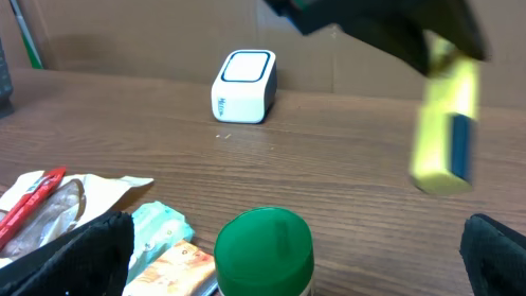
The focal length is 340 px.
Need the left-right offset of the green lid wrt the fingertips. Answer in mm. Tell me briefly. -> Around 24 mm left.
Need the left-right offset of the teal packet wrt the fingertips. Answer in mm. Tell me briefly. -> Estimate: 130 mm left.
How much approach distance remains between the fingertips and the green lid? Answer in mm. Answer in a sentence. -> The green lid is 97 mm ahead.
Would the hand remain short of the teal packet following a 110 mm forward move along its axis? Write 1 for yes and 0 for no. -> 1
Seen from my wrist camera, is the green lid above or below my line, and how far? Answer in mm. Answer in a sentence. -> Nudge it 107 mm down.
